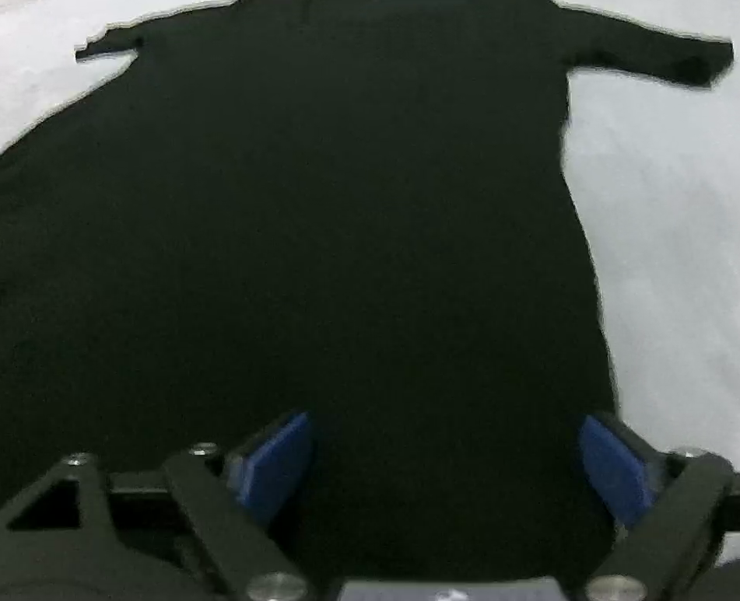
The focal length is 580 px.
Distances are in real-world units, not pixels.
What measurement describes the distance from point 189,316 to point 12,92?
0.451m

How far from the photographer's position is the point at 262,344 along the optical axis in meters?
0.182

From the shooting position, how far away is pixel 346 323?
7.30 inches

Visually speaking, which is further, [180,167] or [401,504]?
[180,167]

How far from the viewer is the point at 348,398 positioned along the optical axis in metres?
0.163

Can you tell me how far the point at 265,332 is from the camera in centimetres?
18.6

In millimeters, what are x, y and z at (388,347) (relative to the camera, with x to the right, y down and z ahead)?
(6, 14, 176)

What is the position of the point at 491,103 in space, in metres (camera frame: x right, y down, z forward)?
(0.065, -0.108, 0.298)

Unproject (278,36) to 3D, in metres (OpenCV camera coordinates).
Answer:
(-0.081, -0.217, 0.442)

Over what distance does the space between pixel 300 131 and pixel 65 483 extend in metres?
0.241

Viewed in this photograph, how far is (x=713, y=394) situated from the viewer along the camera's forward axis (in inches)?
5.85

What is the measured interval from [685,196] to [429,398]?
0.160 m

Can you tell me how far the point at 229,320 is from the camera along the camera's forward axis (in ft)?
0.627

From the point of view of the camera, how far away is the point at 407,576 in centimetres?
11.4

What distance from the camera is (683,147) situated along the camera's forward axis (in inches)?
10.36

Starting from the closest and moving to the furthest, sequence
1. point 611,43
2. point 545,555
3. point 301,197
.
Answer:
point 545,555
point 301,197
point 611,43

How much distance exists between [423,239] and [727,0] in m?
0.637

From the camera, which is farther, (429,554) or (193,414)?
(193,414)

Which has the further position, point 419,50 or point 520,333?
point 419,50

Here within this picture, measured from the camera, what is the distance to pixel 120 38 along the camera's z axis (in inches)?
20.53

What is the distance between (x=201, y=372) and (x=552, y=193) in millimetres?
151

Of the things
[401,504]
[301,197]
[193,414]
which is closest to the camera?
[401,504]

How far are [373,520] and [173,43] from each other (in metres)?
0.470
